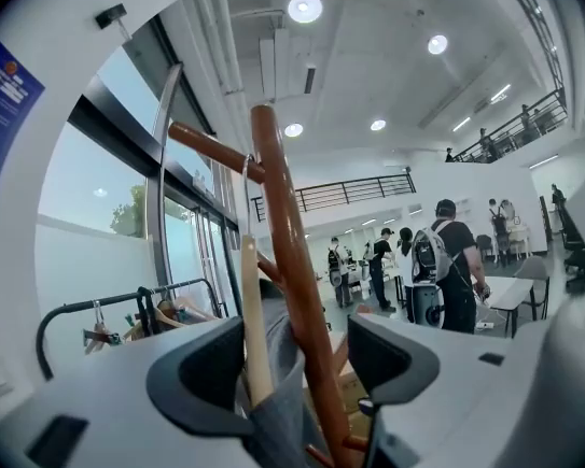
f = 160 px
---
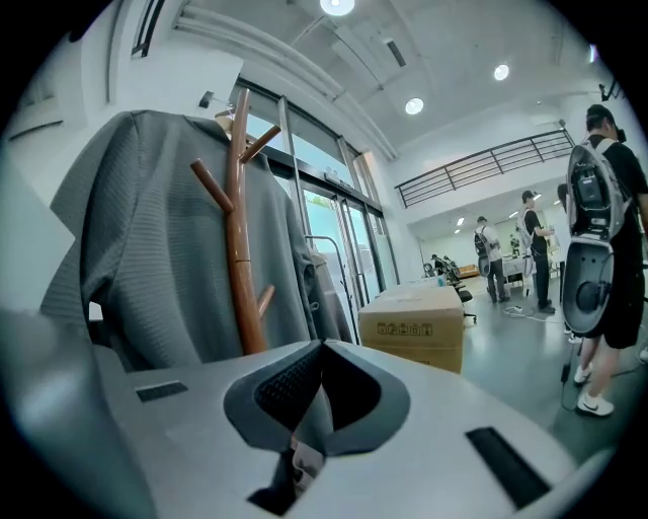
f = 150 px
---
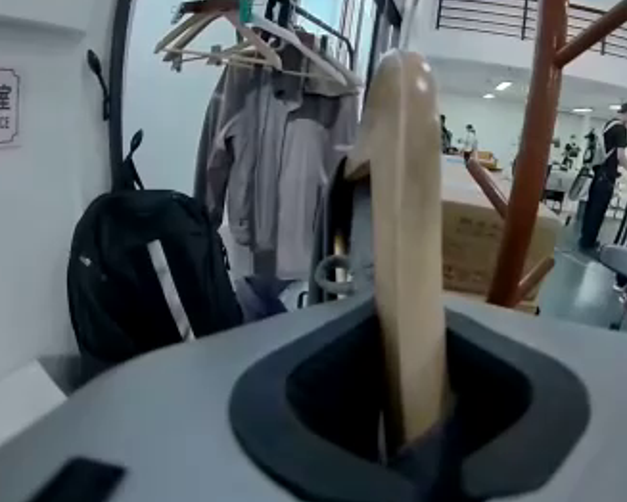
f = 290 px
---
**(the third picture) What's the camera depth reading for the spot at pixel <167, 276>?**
56 cm.

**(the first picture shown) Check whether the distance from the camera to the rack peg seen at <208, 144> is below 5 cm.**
Nope.

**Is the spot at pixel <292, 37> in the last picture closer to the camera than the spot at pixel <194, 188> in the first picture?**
Yep.

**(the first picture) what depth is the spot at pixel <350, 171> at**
537 cm.

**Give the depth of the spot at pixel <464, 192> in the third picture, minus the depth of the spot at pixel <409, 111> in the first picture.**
-311 cm.

